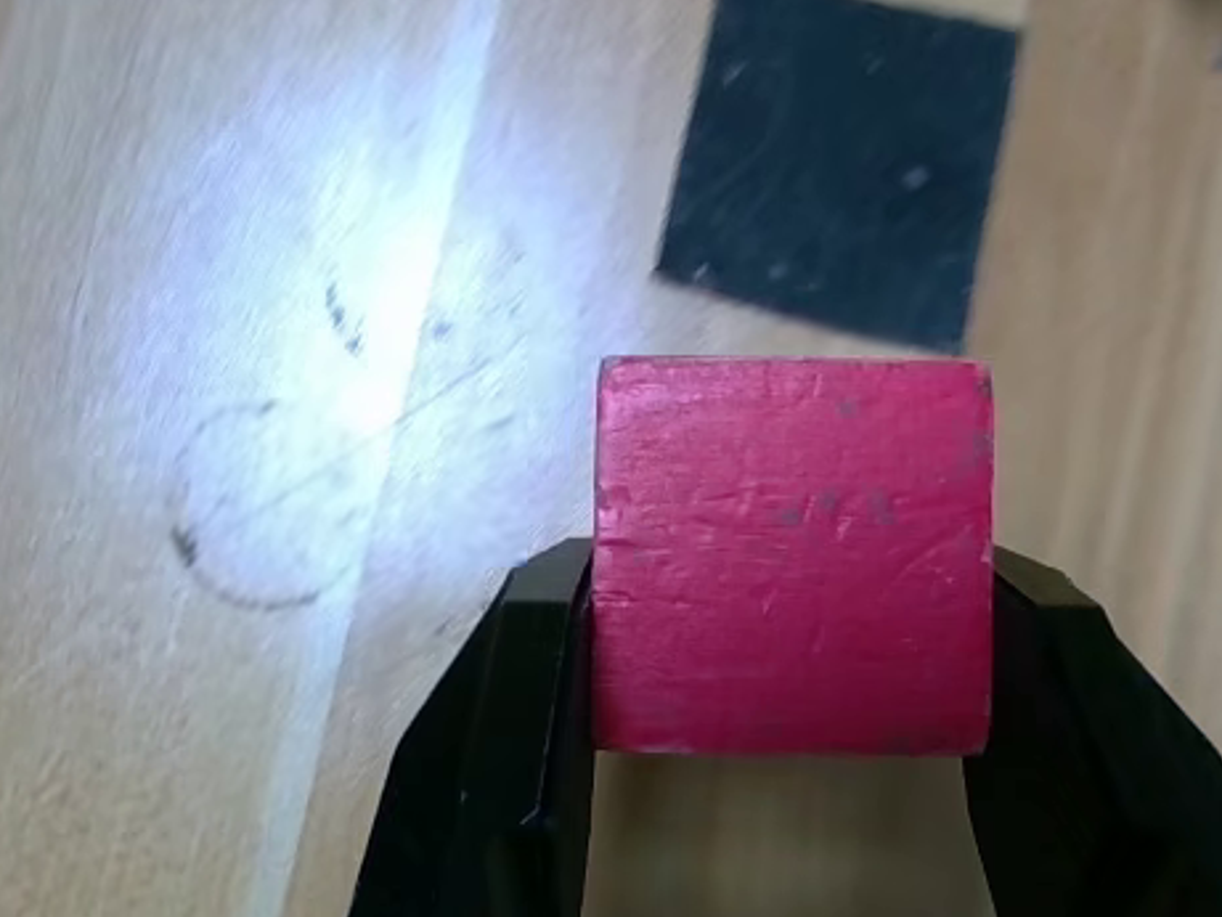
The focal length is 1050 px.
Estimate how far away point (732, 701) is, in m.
0.109
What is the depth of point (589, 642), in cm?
11.0
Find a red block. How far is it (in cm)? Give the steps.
Location: (791, 555)
Edge pixels: (595, 556), (992, 556)
Size in the image = 992 - 595 = 397 px
Real size ~ 4.1 cm
Depth = focal length * real size / size in the image = 1050 * 4.1 / 397 = 10.8 cm
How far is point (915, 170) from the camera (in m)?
0.164
